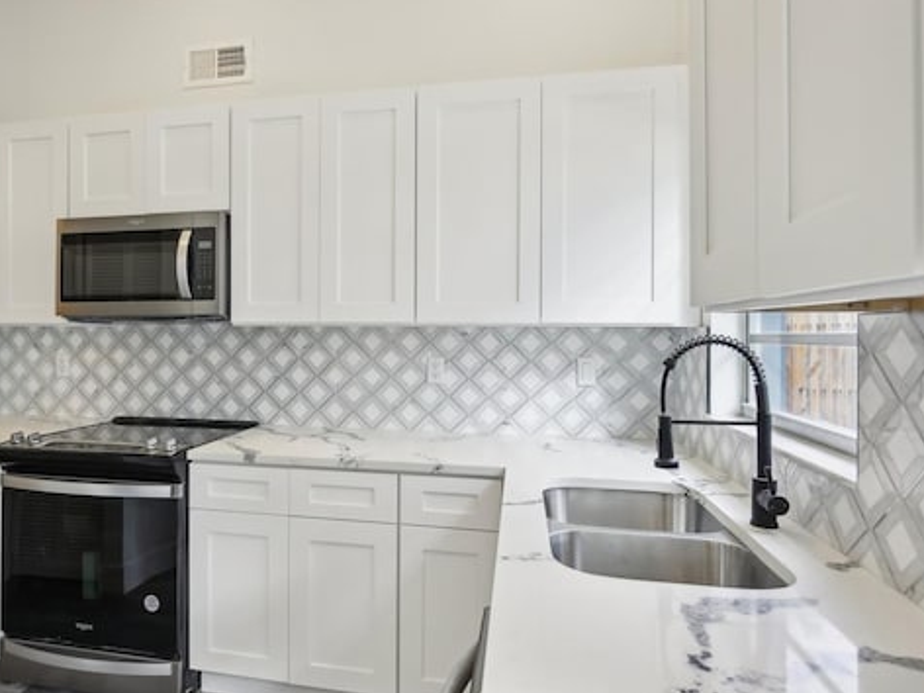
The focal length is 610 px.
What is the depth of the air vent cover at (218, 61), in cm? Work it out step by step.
Edges: (185, 66), (250, 61)
Actual size ≈ 30.6 cm
Size in the image = √((250 - 185)² + (66 - 61)²) = 65 px
Depth = focal length · actual size / size in the image = 610 · 30.6 / 65 = 287.2 cm
